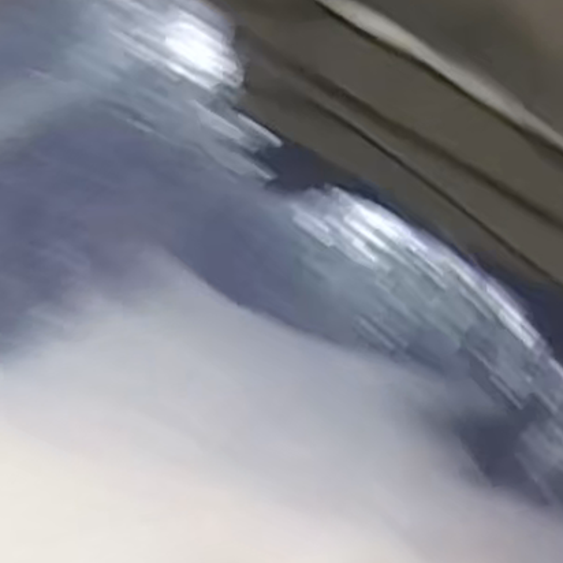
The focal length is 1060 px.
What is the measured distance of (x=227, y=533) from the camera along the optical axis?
676 mm

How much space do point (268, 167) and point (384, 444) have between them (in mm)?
230

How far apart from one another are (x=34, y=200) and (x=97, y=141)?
6.5 centimetres

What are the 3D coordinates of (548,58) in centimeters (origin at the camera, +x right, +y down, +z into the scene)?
(16.3, -13.7, 62.5)

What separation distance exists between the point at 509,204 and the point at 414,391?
144 mm

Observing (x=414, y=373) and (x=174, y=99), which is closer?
(x=414, y=373)

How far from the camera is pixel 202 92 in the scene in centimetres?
83.0

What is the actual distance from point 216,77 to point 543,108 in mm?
290

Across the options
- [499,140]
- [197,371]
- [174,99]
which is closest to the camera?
[499,140]

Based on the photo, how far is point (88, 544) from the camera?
0.687 metres

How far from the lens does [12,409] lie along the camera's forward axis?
2.398 ft

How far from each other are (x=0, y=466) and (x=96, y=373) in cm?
8.5

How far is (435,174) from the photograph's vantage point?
74.0cm

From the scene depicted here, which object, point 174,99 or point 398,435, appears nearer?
point 398,435

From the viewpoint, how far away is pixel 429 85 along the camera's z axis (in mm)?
695

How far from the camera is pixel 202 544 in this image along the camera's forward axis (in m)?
0.674

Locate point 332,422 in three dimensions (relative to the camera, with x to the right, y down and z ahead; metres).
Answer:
(0.035, 0.093, 0.718)

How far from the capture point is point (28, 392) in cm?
73.9

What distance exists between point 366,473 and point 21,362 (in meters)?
0.248

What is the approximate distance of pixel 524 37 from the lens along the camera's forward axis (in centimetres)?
63.1

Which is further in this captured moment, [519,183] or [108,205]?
[108,205]

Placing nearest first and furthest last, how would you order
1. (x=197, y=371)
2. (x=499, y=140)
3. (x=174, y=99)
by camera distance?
(x=499, y=140) < (x=197, y=371) < (x=174, y=99)

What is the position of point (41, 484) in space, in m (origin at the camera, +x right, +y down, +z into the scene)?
(-0.148, 0.125, 0.704)
